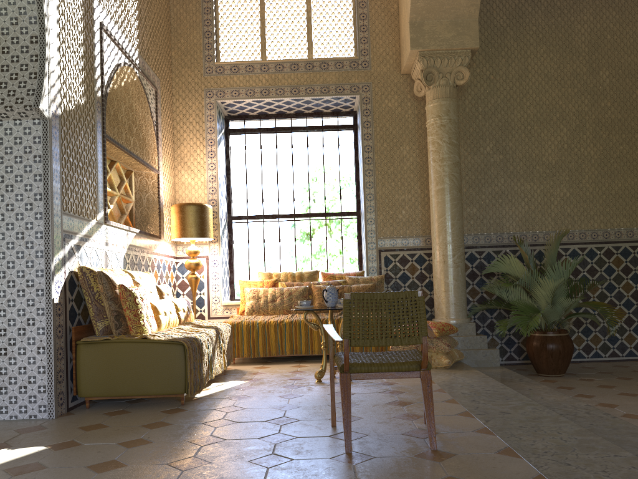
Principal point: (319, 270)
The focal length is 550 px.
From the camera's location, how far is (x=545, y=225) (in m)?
10.7

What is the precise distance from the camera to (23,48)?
18.8 feet

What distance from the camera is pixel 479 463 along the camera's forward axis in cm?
382

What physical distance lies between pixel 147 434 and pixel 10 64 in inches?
159

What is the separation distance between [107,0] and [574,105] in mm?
8506

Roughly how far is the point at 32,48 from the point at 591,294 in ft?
32.7

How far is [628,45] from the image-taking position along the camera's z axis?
1076cm

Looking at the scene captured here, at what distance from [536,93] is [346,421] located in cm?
891

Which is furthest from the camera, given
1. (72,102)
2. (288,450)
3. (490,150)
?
(490,150)

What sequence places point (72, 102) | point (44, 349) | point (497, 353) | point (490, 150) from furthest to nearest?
point (490, 150) > point (497, 353) > point (72, 102) > point (44, 349)

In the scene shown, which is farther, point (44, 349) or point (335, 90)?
point (335, 90)

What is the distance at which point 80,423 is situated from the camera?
5421mm

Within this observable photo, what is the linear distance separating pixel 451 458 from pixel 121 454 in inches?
99.8

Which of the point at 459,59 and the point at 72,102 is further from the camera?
the point at 459,59

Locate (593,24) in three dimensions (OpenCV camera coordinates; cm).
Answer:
(536, -481, 1078)

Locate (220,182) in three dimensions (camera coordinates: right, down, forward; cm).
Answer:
(-195, -174, 1091)

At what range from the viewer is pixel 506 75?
10755 mm

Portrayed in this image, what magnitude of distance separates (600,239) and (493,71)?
3.87 metres

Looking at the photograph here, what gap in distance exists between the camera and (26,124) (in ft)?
18.8

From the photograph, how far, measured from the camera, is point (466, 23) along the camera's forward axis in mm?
9672

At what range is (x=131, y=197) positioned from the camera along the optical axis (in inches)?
355

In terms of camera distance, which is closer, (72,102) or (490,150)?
(72,102)

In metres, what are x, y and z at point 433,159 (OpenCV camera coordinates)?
(2.06, -1.99, 9.90)
